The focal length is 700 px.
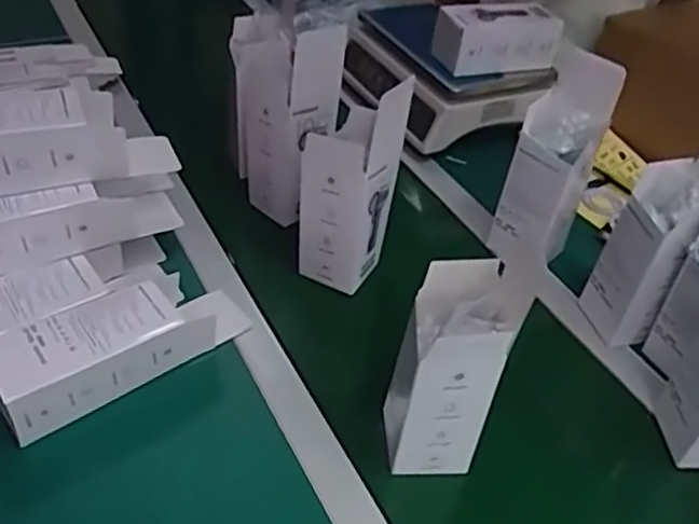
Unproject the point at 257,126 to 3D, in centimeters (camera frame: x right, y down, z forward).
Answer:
(-11.0, -16.1, 82.8)

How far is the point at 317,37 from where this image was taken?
0.723m

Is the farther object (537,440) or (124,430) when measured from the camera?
(537,440)

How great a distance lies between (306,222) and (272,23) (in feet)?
0.882

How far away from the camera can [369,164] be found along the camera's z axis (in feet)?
2.250

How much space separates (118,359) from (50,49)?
2.161 feet

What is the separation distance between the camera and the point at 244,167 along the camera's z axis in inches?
35.51

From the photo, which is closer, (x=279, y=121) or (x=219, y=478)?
(x=219, y=478)

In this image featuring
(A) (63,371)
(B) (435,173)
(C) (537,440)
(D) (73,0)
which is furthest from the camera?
(D) (73,0)

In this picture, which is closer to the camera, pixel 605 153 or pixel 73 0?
pixel 605 153

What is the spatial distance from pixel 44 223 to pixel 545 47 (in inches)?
27.87

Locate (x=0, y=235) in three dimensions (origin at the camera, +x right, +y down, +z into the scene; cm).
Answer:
(-30.9, -2.3, 61.7)

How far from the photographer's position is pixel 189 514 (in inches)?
26.07

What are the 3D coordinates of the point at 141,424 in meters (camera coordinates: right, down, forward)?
(-0.189, 0.148, 0.636)

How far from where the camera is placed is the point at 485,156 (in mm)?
1043

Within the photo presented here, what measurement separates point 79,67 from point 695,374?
0.916 m

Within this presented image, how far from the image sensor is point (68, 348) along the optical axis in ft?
1.987

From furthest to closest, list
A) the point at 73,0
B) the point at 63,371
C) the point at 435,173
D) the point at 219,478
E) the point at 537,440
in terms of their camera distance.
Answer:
the point at 73,0, the point at 435,173, the point at 537,440, the point at 219,478, the point at 63,371

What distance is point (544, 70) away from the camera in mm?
1003

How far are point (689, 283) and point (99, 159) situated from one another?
575 millimetres

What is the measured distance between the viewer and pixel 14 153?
1.985 feet

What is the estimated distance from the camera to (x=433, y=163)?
3.267ft

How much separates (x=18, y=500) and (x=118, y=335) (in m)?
0.159
